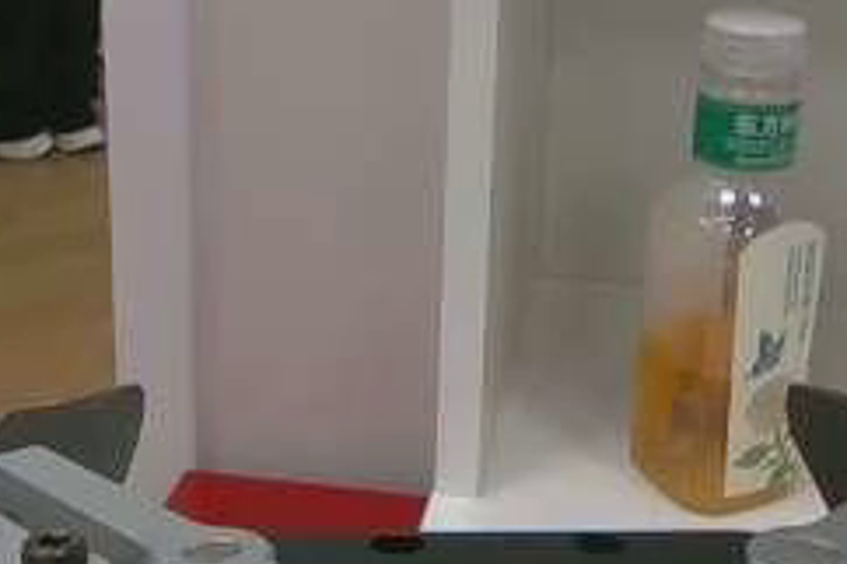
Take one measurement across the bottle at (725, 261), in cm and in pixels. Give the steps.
Real span ≈ 6.7 cm
Endpoints: (650, 254), (820, 270)
Span in pixels = √((820 - 650)² + (270 - 254)²) = 171 px
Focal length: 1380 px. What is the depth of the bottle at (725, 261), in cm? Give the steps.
Distance from the camera = focal length × real span / span in pixels = 1380 × 6.7 / 171 = 54.1 cm
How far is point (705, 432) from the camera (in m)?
0.556
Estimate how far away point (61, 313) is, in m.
2.417
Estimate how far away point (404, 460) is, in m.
0.860
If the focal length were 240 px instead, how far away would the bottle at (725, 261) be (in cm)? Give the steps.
Distance from the camera = focal length × real span / span in pixels = 240 × 6.7 / 171 = 9.4 cm
